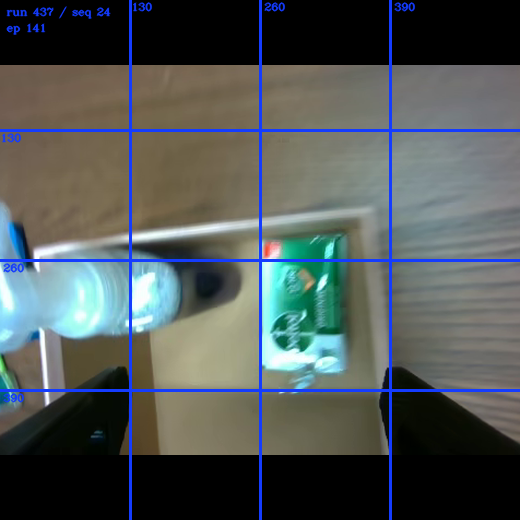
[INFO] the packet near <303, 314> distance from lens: 23 centimetres.
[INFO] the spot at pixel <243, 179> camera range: 27 centimetres.
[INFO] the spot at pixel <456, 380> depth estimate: 23 centimetres.
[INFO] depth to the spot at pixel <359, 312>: 25 centimetres.
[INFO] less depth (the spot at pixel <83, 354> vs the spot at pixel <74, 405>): The spot at pixel <74, 405>.
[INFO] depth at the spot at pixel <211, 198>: 28 centimetres.
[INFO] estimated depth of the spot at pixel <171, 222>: 29 centimetres.
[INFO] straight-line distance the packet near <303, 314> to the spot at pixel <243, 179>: 11 centimetres.
